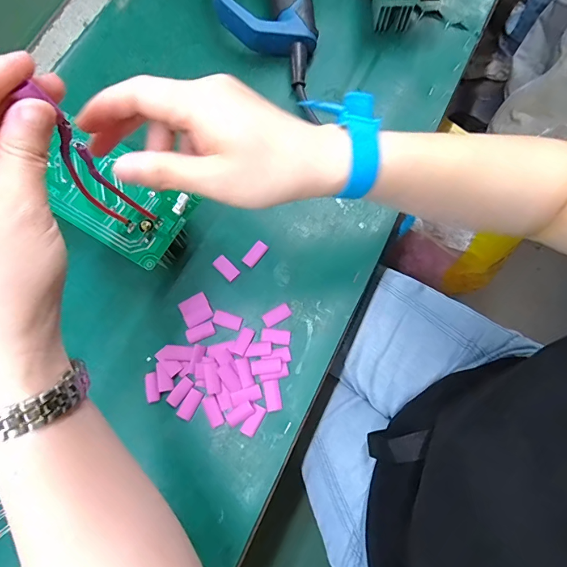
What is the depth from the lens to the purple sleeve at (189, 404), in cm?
32.9
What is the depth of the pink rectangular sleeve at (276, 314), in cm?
34.6
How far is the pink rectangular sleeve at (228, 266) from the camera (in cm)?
35.9
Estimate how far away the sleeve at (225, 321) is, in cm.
34.7
